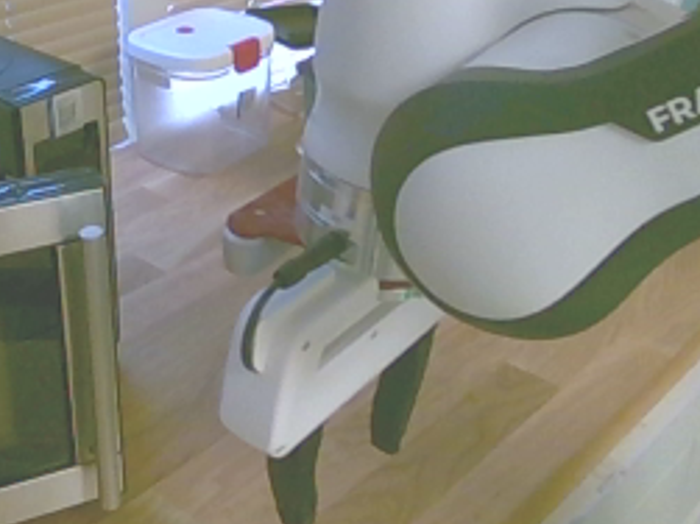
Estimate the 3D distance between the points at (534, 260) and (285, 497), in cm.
27.7
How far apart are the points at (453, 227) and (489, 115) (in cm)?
3.9
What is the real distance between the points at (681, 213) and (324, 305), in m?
0.189
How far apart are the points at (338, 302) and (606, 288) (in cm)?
16.2
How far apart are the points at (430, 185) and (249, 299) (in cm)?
15.0
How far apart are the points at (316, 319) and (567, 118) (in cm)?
17.9
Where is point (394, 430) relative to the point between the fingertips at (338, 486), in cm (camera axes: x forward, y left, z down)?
1.4, -3.4, -2.8
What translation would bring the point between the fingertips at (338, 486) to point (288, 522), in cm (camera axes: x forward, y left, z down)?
-3.8, 3.1, 0.7
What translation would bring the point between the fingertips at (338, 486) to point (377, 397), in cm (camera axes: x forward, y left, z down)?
1.4, -2.4, -4.7
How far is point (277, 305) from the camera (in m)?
0.486
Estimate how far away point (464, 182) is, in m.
0.365
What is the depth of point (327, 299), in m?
0.499
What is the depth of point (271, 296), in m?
0.481
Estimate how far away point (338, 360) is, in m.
0.522
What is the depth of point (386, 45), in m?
0.458
